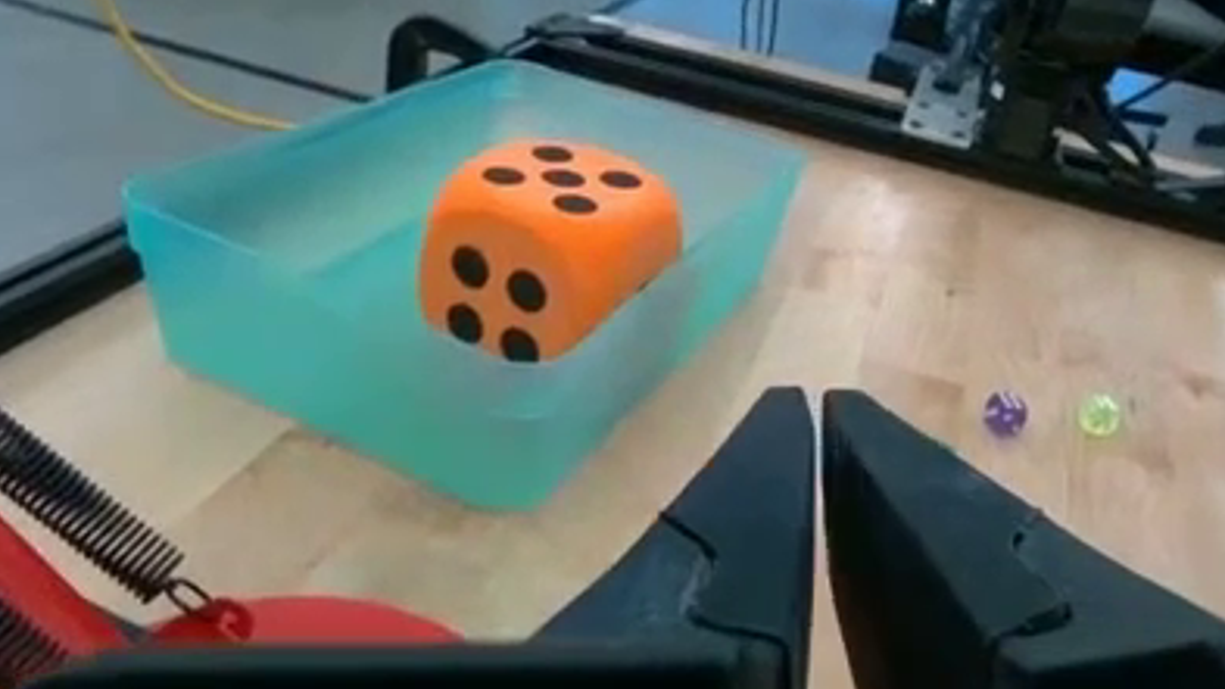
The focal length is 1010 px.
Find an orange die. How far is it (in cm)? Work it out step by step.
Position in the image: (559, 232)
Opposite edges: (467, 160), (606, 320)
Size in the image = √((606 − 467)² + (320 − 160)²) = 212 px
Physical size ≈ 8.2 cm
Distance from the camera = focal length × physical size ÷ size in the image = 1010 × 8.2 ÷ 212 = 39.1 cm
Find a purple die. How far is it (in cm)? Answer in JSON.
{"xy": [1008, 406], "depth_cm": 43.4}
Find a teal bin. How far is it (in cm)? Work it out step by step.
Position in the image: (272, 226)
Opposite edges: (210, 157), (693, 351)
Size in the image = √((693 − 210)² + (351 − 157)²) = 521 px
Physical size ≈ 20.6 cm
Distance from the camera = focal length × physical size ÷ size in the image = 1010 × 20.6 ÷ 521 = 39.9 cm
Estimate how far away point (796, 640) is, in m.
0.063
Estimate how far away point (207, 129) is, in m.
2.473
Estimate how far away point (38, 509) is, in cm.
16.6
